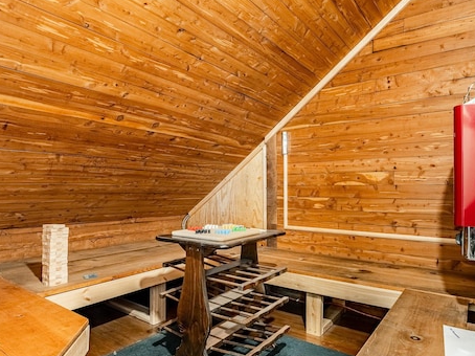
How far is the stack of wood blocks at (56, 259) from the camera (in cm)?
202.9
